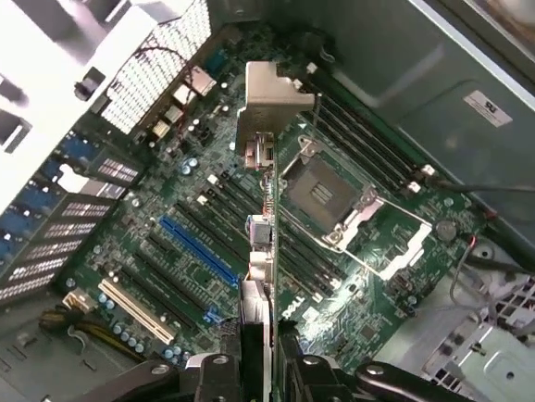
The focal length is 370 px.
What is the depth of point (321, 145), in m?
0.347
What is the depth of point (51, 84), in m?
0.363
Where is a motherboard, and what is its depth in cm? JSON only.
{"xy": [163, 264], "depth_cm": 35.0}
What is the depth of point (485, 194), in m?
0.328
